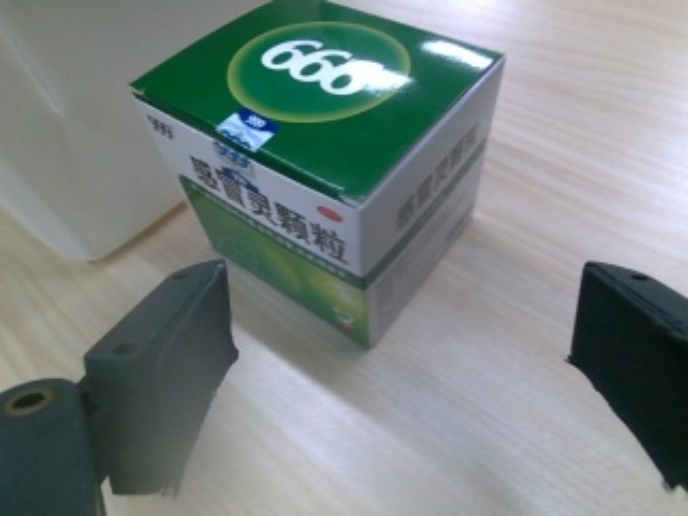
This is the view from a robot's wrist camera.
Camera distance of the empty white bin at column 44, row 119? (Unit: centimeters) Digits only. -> 14.8
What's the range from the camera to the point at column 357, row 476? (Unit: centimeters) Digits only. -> 14.4
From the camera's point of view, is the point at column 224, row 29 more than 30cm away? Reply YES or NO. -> NO.
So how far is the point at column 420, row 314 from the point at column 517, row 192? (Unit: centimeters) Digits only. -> 7.8
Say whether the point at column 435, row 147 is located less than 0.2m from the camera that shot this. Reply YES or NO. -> YES.
